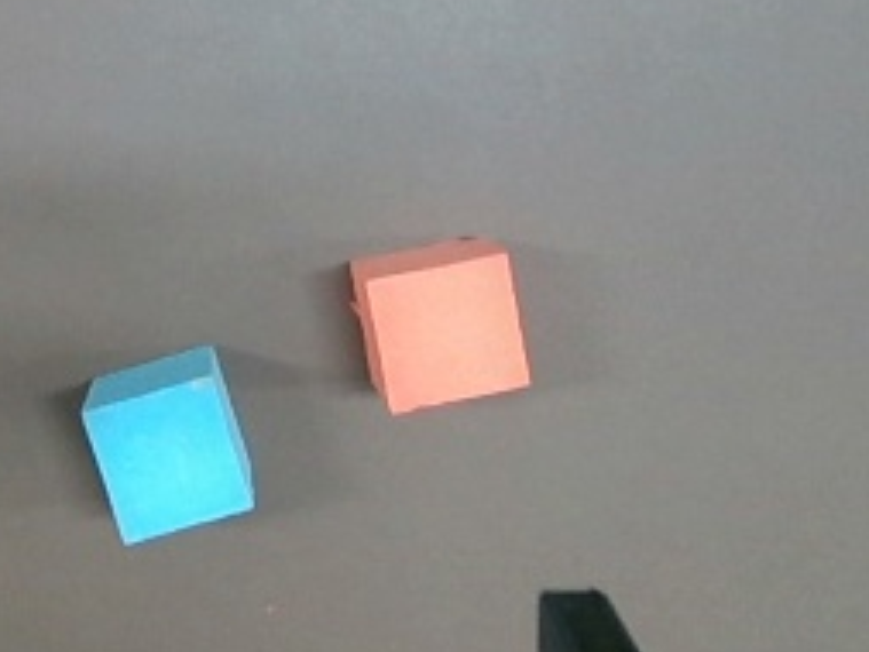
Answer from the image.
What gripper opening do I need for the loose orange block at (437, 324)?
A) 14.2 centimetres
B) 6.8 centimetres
B)

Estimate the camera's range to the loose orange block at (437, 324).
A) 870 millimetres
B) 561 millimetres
B)

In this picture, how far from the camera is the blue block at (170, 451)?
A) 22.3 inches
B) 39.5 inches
A)

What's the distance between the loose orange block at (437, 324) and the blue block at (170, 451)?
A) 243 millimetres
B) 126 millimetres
B)

